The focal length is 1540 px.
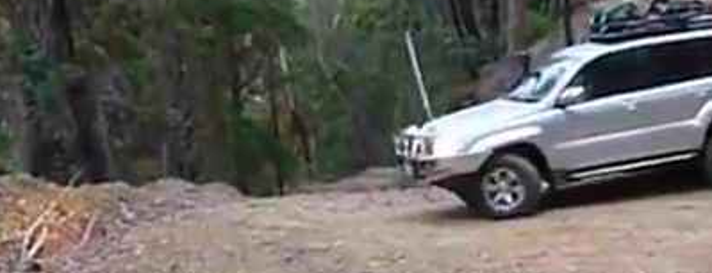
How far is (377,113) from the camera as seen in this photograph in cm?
4458

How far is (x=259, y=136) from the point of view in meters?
38.9

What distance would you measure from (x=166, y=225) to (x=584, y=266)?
4431mm

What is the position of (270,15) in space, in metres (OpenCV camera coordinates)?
(-2.04, -2.91, 37.06)

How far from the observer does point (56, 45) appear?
26.7m

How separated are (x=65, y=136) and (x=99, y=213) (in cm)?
1445

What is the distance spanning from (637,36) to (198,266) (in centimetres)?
574

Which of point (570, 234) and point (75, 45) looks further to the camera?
point (75, 45)

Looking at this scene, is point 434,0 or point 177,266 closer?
point 177,266

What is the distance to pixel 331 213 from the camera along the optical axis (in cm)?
1542

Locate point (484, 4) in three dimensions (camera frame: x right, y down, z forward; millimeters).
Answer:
(3213, -3305, 38395)

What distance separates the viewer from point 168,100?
34.9 meters

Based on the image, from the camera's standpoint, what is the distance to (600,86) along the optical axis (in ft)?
50.1

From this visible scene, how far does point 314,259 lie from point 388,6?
101 ft

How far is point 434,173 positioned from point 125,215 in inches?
114

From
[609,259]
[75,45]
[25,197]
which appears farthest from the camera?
[75,45]

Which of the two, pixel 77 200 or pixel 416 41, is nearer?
pixel 77 200

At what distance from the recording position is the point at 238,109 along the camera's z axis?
38814mm

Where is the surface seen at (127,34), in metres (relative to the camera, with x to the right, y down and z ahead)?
(-4.91, -2.20, 33.71)

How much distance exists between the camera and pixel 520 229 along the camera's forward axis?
13.6 metres

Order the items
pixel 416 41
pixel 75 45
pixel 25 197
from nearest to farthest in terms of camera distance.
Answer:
pixel 25 197
pixel 75 45
pixel 416 41

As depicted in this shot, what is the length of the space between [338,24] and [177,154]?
21031mm

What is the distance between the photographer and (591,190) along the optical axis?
1585 centimetres
